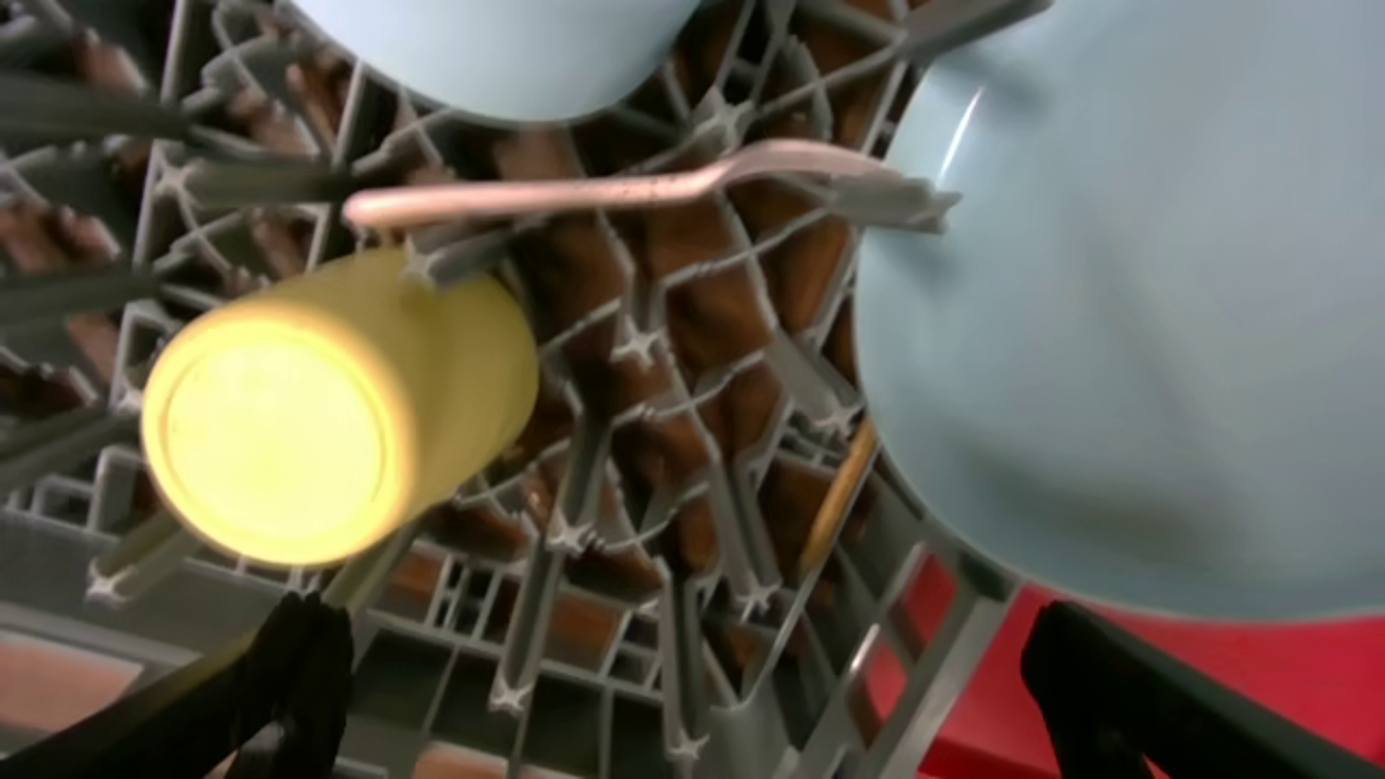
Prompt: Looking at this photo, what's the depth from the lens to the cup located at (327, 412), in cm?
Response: about 13.6 centimetres

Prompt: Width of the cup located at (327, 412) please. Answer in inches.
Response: about 2.1 inches

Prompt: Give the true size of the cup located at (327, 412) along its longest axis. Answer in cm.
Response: about 9.9 centimetres

